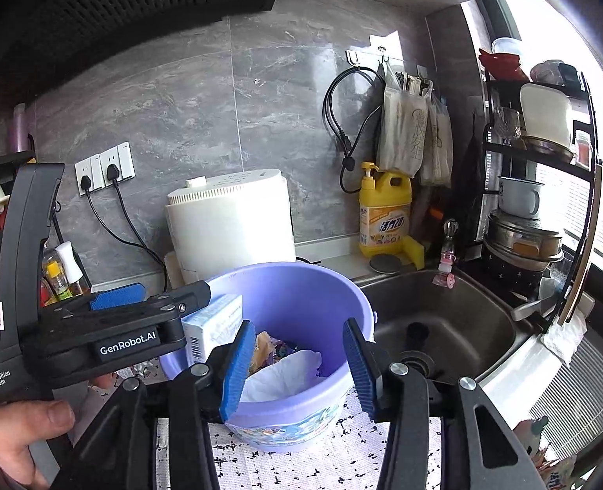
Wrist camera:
* **depth order the point at x=427, y=167 vs the point at x=135, y=94 - farther:** the point at x=427, y=167
* **nearer of the point at x=122, y=228 and the point at x=311, y=454:** the point at x=311, y=454
* **closer to camera (the point at x=342, y=73 vs the point at x=135, y=104):** the point at x=135, y=104
* **measured distance the point at x=311, y=454 to the point at x=135, y=94:** 73.8 centimeters
